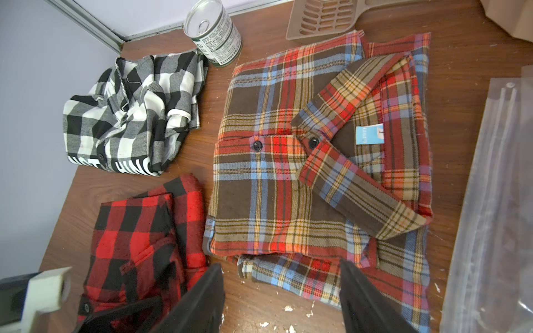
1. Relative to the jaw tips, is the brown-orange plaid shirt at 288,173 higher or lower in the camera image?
higher
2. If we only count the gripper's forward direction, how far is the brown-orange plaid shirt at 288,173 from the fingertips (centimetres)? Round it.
14 cm
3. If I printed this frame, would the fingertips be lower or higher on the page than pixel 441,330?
higher
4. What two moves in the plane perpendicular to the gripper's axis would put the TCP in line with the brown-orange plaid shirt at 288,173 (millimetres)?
20 mm to the right, 20 mm down
